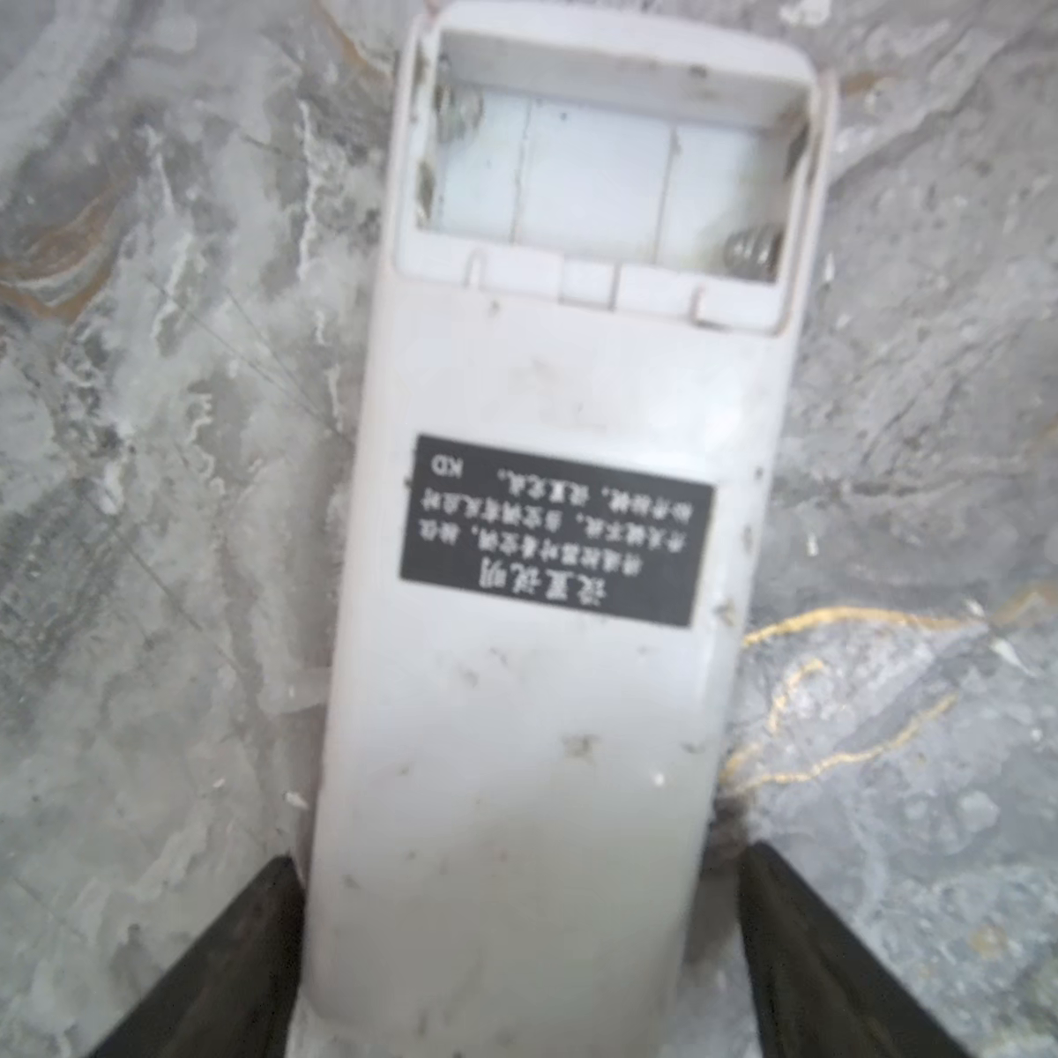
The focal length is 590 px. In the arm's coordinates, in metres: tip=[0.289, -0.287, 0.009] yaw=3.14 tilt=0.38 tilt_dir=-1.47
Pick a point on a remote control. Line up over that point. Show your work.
Remote control: at (541, 660)
Going straight down, the gripper lands at: (512, 889)
Gap right in the picture: about 0.005 m
Gap up in the picture: about 0.038 m
Picture right, in the arm's axes = (cos(yaw), sin(yaw)) = (cos(3.14), sin(3.14)) = (-1.000, 0.002)
Picture up, in the arm's axes = (-sin(yaw), cos(yaw)) = (-0.002, -1.000)
Move = gap right * picture right + gap up * picture up = 0.005 * (-1.000, 0.002) + 0.038 * (-0.002, -1.000) = (-0.005, -0.038) m
Goal = tip + move = (0.289, -0.287) + (-0.005, -0.038) = (0.284, -0.325) m
Length of the move = sqrt((-0.005)^2 + (-0.038)^2) = 0.038 m
Already lined up (within 0.02 m)? 0.038 >= 0.02, so no
